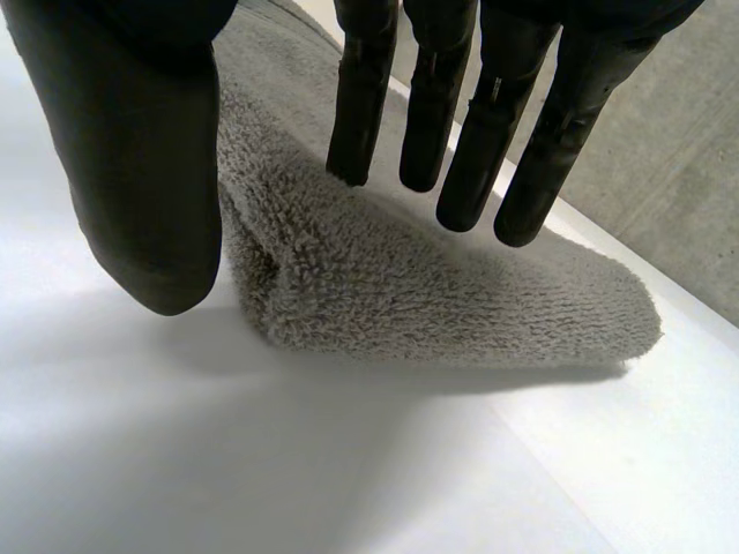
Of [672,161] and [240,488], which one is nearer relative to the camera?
[240,488]

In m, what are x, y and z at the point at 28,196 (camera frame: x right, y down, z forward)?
(-0.180, -0.041, 0.240)

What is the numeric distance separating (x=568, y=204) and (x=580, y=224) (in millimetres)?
73

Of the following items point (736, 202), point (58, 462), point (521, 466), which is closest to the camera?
point (58, 462)

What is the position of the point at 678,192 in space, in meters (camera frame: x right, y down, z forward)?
(0.400, -0.104, 0.576)

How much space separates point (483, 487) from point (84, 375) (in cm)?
17.8

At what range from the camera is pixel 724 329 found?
50.8cm

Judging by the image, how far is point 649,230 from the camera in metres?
0.599

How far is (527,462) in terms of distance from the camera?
0.753 feet

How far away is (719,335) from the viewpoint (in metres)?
0.483

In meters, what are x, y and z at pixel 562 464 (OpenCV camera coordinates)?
(0.104, 0.100, 0.237)

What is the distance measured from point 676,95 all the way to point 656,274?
229 millimetres

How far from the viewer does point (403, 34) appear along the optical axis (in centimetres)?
86.8

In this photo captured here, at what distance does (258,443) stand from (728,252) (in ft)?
1.990

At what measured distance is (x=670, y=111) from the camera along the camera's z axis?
0.578 metres

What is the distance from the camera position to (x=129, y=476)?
0.525 ft

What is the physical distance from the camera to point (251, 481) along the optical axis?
0.174 m

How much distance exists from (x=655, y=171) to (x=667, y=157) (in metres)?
0.021

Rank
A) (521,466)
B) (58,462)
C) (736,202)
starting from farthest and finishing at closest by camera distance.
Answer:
(736,202) > (521,466) > (58,462)

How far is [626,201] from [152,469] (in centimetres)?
64.9

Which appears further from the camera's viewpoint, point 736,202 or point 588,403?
point 736,202

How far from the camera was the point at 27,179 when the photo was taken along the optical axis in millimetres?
250
